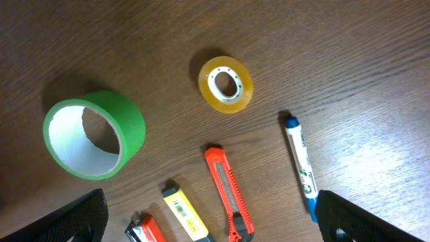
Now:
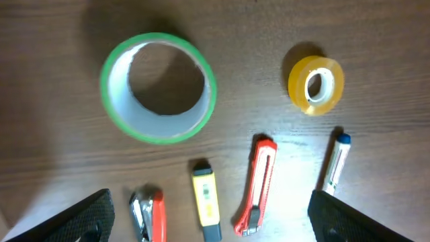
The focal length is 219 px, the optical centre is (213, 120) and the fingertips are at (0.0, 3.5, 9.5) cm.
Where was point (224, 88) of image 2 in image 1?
[154, 115]
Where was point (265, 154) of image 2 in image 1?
[217, 161]
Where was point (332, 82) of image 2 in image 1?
[236, 75]
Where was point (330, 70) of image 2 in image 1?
[226, 65]
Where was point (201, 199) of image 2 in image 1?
[179, 216]
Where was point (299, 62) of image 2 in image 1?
[201, 70]
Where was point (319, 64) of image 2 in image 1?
[212, 66]
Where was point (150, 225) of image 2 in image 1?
out of view
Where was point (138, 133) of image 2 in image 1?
[87, 175]
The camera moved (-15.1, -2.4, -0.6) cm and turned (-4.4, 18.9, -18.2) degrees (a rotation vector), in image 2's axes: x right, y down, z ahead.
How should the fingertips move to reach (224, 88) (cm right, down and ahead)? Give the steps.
Same point in image 1: (154, 115)
Lens distortion: small
Corrected for the turn = (154, 115) rotated by (4.4, -18.9, 18.2) degrees = (74, 62)
Disparity in x = 74 - 224 = -150 px
Pixels from centre = 74 - 213 = -139 px
Depth = (focal length · move right - pixels from centre · move ahead) / disparity = (219 · (-15.1) - (-139) · (-0.6)) / (-150) = (-3306.9 - 83.4) / (-150) = -3390.3 / (-150) = 22.6 cm
Right of the camera = (x - centre x) · depth / focal length = (224 - 213) · 22.6 / 219 = 1.1 cm
Down from the camera = (y - centre y) · depth / focal length = (88 - 120) · 22.6 / 219 = -3.3 cm
From the fingertips = (right, down, depth) - fingertips = (1.1, -3.3, 22.6) - (0.0, 3.5, 9.5) = (1.1, -6.8, 13.1) cm
Between the fingers? no
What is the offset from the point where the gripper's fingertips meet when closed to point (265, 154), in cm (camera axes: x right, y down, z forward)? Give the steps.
Same point in image 1: (217, 161)
Lens distortion: small
Corrected for the turn = (217, 161) rotated by (4.4, -18.9, 18.2) degrees = (133, 133)
Disparity in x = 133 - 265 = -132 px
Pixels from centre = 133 - 213 = -80 px
Depth = (focal length · move right - pixels from centre · move ahead) / disparity = (219 · (-15.1) - (-80) · (-0.6)) / (-132) = (-3306.9 - 48) / (-132) = -3354.9 / (-132) = 25.4 cm
Right of the camera = (x - centre x) · depth / focal length = (265 - 213) · 25.4 / 219 = 6.0 cm
Down from the camera = (y - centre y) · depth / focal length = (154 - 120) · 25.4 / 219 = 3.9 cm
From the fingertips = (right, down, depth) - fingertips = (6.0, 3.9, 25.4) - (0.0, 3.5, 9.5) = (6.0, 0.4, 15.9) cm
Between the fingers? no
